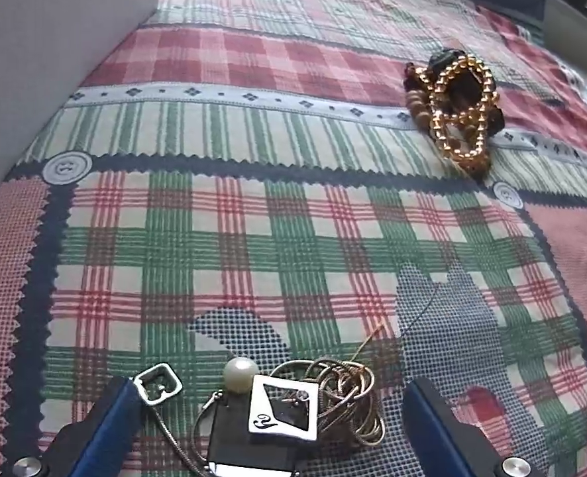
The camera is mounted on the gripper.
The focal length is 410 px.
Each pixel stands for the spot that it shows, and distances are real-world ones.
> Please compute the straight-line distance between the point at (x=505, y=8) and the point at (x=442, y=368).
753 millimeters
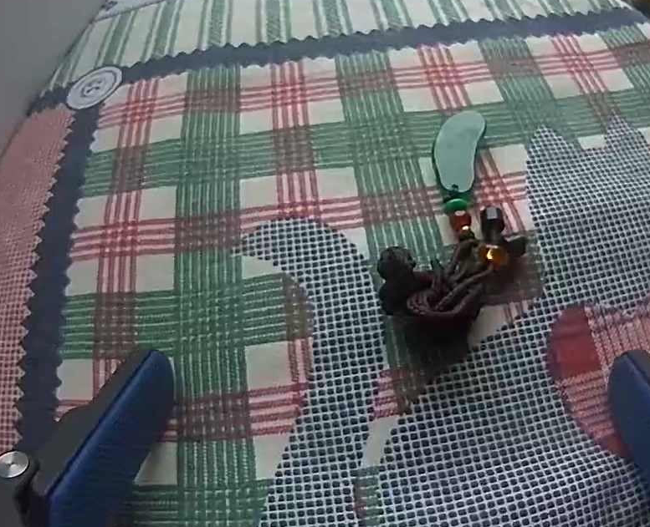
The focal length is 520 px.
> Please compute the straight-line distance between the point at (x=373, y=367) and the point at (x=567, y=409).
43 millimeters
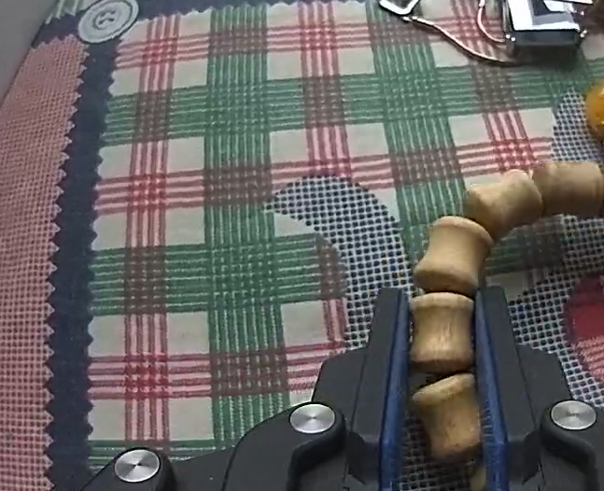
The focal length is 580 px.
> Please compute the straight-line distance between the point at (x=252, y=320) and the point at (x=513, y=264).
65 millimeters
